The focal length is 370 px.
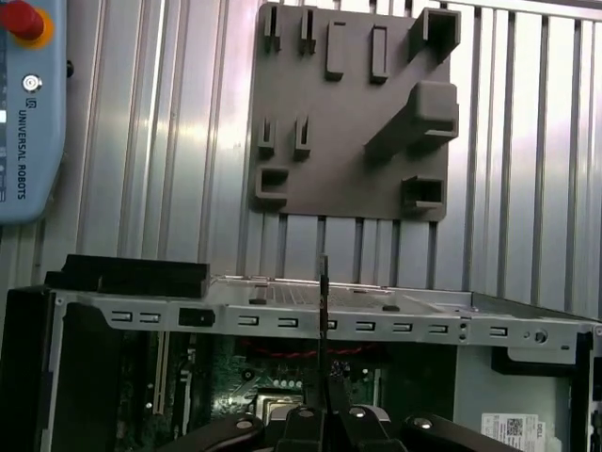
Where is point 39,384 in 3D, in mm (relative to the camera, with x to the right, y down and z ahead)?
(-141, 83, 199)

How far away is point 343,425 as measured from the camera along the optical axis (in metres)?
0.109

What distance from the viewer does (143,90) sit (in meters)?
0.375

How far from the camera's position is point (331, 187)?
38.1 cm

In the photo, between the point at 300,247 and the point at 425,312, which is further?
the point at 300,247

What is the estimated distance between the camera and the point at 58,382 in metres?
0.205

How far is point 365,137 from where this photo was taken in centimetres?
38.5

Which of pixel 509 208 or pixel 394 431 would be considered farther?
pixel 509 208

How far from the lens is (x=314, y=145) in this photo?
1.247 ft

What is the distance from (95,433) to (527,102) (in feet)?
1.720

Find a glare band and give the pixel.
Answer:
(173, 121)

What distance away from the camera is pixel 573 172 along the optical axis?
1.342 feet

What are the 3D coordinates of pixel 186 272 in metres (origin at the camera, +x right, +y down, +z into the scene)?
(-0.071, 0.026, 0.234)

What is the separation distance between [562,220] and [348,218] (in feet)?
0.783

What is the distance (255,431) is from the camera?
0.106 meters

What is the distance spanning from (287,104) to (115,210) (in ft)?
0.664

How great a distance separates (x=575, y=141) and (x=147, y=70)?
468 millimetres

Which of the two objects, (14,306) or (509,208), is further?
(509,208)
